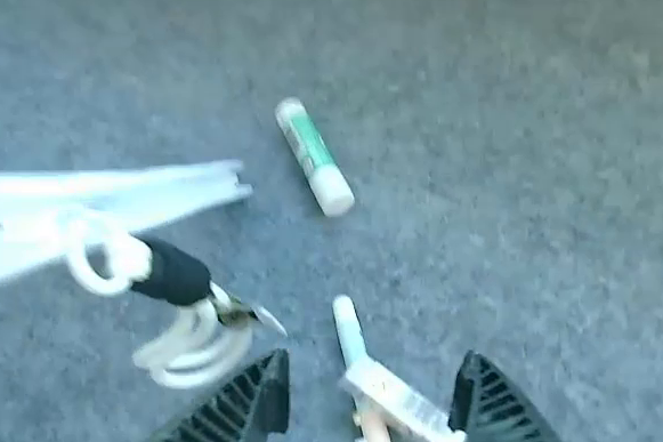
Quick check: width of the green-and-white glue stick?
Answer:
1.9 cm
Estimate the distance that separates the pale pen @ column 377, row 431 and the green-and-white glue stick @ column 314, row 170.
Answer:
14.8 cm
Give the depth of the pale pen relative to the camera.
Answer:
23.8 cm
